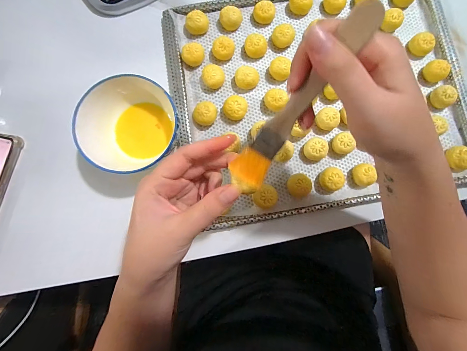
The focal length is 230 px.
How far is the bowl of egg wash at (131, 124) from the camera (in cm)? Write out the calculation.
Edges: (71, 125), (178, 125)
Actual span ~ 13.0 cm
Span in pixels = 178 - 71 = 107 px
Depth = focal length * actual span / span in pixels = 230 * 13.0 / 107 = 27.9 cm
